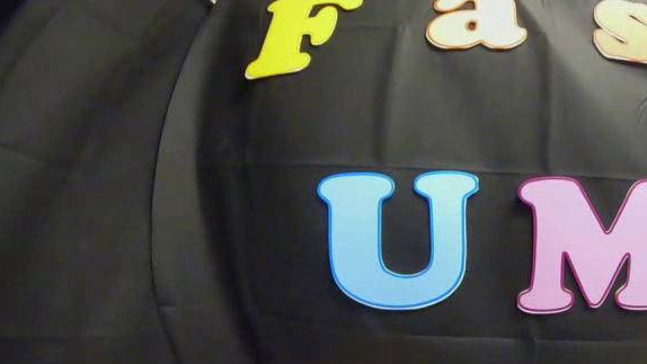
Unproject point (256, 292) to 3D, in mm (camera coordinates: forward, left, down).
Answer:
(853, 183, 291)

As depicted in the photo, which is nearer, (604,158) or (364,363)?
(604,158)

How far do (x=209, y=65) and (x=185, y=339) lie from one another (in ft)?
2.70

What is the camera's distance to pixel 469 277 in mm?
636

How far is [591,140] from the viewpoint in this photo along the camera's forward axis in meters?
0.57

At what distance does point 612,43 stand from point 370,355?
994 millimetres

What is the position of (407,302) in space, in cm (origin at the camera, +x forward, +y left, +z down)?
(68.0, -16.0, 27.7)

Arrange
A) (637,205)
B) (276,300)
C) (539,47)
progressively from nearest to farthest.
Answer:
(637,205)
(539,47)
(276,300)

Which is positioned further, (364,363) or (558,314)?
(364,363)

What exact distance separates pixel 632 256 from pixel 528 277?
226mm

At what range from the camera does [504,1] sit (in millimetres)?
717

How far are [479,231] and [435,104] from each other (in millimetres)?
323

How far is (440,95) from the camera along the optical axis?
0.73m

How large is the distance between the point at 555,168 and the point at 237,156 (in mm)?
762

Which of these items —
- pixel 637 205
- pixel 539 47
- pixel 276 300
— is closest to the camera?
pixel 637 205

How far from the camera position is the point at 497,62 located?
691 mm

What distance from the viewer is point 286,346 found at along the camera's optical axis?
801mm

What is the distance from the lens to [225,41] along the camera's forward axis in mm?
1039

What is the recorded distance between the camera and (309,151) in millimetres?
843

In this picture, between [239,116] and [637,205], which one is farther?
[239,116]

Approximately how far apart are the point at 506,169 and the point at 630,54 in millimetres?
454

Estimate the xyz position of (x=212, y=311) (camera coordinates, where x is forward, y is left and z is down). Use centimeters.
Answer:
(85.2, 31.5, 34.3)

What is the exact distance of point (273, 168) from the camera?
881 mm
